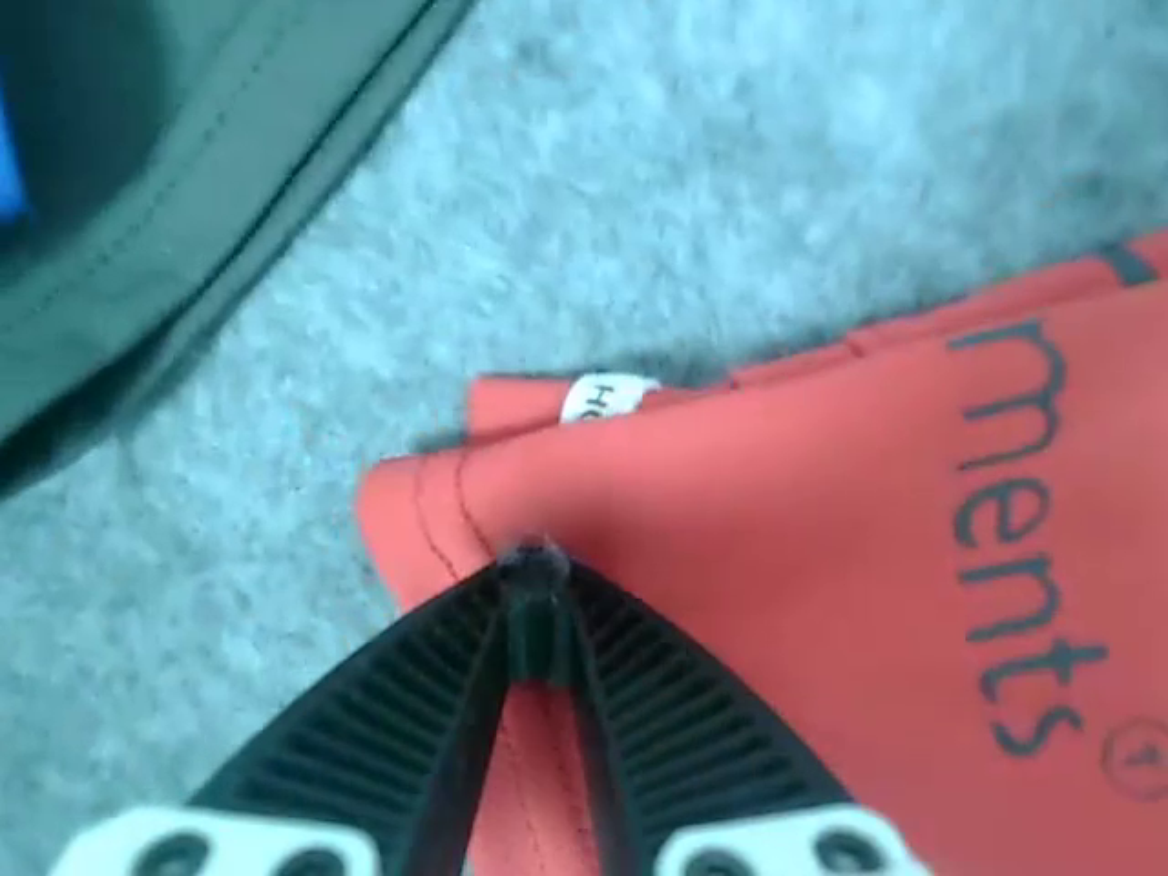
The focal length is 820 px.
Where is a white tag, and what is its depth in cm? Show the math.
Pixel: (597, 396)
Endpoints: (565, 400), (659, 387)
Apparent span = sqrt((659 - 565)^2 + (400 - 387)^2) = 95 px
Physical span: about 1.4 cm
Depth = focal length * physical span / apparent span = 820 * 1.4 / 95 = 12.1 cm
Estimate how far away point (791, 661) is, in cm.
11.8
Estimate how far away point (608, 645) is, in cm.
10.8
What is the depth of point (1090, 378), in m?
0.113
